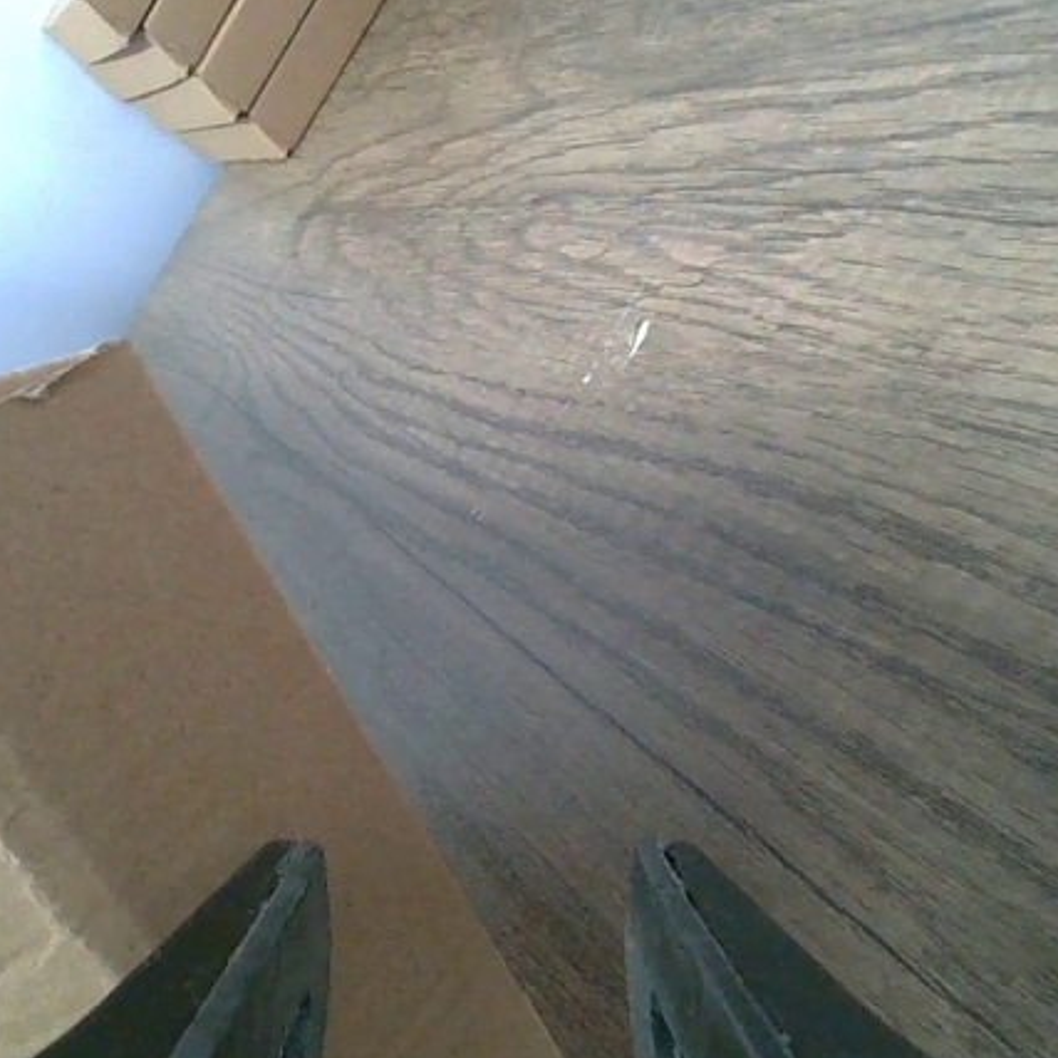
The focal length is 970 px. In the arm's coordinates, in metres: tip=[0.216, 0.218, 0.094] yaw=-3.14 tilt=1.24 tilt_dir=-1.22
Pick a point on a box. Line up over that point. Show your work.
Box: pixel (6, 697)
Where the gripper would land: (876, 1032)
Error right in the image ≈ -0.014 m
Error up in the image ≈ 0.010 m
Image right, in the arm's axes = (cos(yaw), sin(yaw)) = (cos(-3.14), sin(-3.14)) = (-1.000, -0.002)
Image up, in the arm's axes = (-sin(yaw), cos(yaw)) = (0.002, -1.000)
Move = error right * image right + error up * image up = -0.014 * (-1.000, -0.002) + 0.010 * (0.002, -1.000) = (0.014, -0.010) m
New position = tip + move = (0.216, 0.218) + (0.014, -0.010) = (0.230, 0.208) m
Distance to move = sqrt(0.014^2 + (-0.010)^2) = 0.017 m
Lined up to begin with (within 0.02 m)? 0.017 < 0.02, so yes
